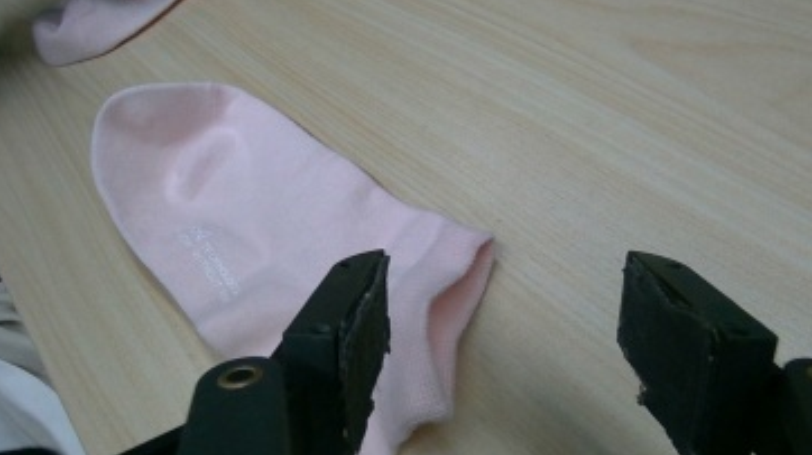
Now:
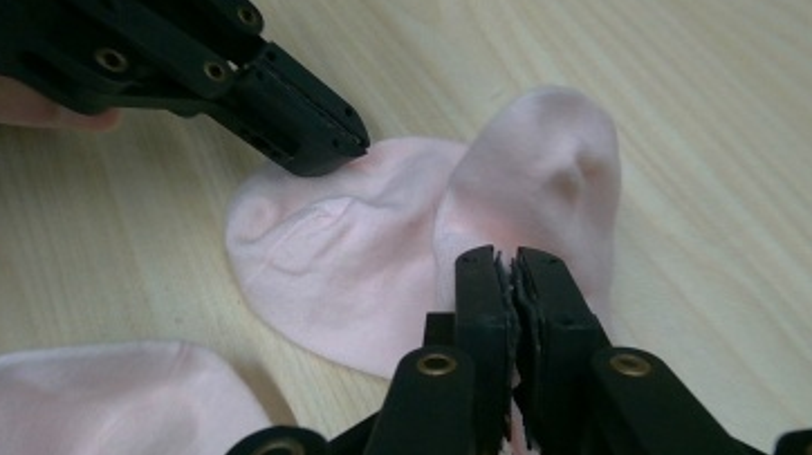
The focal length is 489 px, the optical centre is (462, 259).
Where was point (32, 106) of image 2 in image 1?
moved
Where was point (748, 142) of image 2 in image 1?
out of view
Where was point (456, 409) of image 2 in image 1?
on the gripper
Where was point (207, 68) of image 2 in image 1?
moved
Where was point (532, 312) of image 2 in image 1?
on the gripper
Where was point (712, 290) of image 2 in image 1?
out of view
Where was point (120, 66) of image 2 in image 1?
moved
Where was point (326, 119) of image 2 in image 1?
moved
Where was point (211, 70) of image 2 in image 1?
moved
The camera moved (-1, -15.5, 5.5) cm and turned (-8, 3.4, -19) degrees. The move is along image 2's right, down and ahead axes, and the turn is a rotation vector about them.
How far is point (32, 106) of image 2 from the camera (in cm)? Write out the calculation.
In image 1: it moved, so can't triangulate
Estimated depth ≈ 12.0 cm
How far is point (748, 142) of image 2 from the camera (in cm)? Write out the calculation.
In image 1: out of view, so can't triangulate
Estimated depth ≈ 16.9 cm
